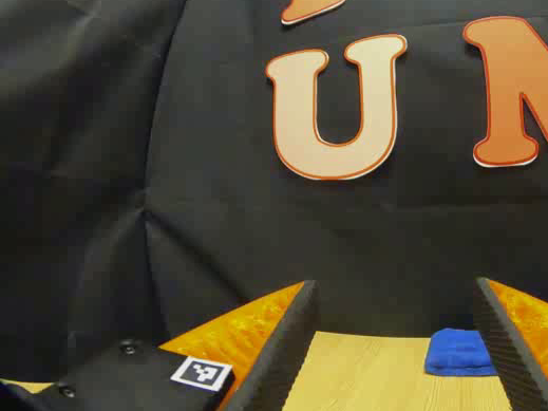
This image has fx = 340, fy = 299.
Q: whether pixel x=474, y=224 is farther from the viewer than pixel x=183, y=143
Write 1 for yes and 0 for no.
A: 0
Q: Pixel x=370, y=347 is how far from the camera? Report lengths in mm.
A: 638
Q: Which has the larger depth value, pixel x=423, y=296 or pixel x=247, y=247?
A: pixel x=247, y=247
